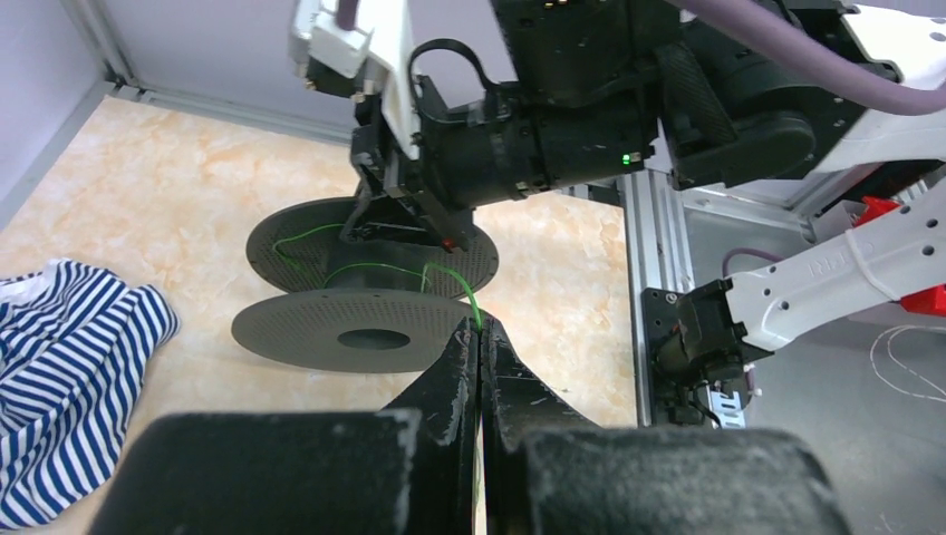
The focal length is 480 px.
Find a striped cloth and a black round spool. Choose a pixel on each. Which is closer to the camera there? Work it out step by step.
Striped cloth: pixel (87, 326), depth: about 42.6 cm
Black round spool: pixel (332, 261), depth: about 35.9 cm
Compare the depths: 35.9 < 42.6
Closer: black round spool
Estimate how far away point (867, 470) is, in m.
0.562
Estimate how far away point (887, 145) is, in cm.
22.7
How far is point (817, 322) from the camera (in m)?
0.404
